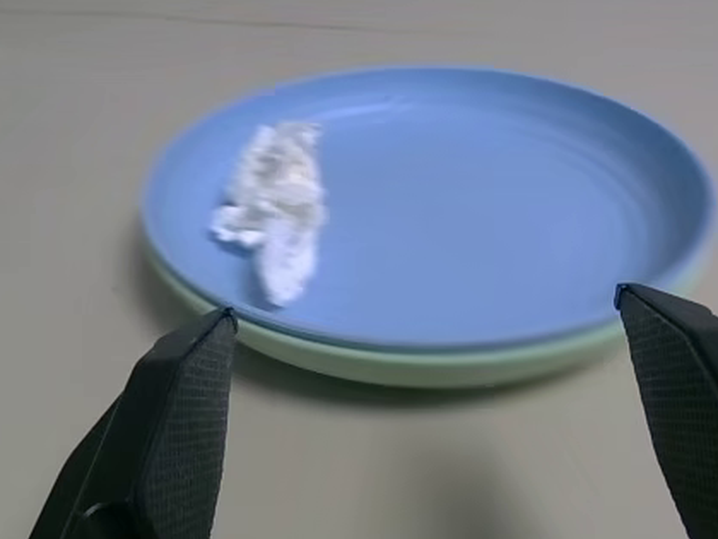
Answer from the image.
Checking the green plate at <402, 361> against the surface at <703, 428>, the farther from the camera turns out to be the green plate at <402, 361>.
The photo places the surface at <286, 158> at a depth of 0.271 metres.
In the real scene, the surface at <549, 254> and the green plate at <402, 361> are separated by 0.090 metres, point to point.
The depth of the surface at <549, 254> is 0.233 metres.
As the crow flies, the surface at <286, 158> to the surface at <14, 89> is 0.200 metres.
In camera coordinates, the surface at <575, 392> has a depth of 0.191 metres.
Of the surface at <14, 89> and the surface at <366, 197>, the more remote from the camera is the surface at <14, 89>.
